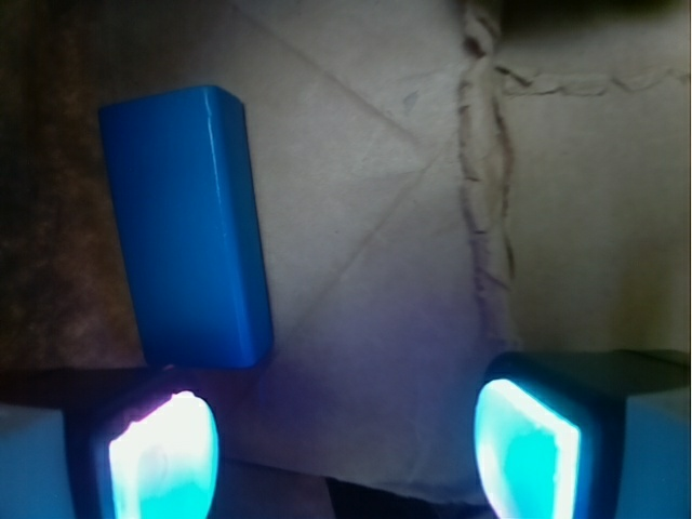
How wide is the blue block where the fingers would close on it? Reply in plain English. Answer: Close to 3.3 cm.
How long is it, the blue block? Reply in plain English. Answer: I make the blue block about 6.3 cm.
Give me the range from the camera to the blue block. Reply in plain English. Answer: It's about 7.8 cm away.
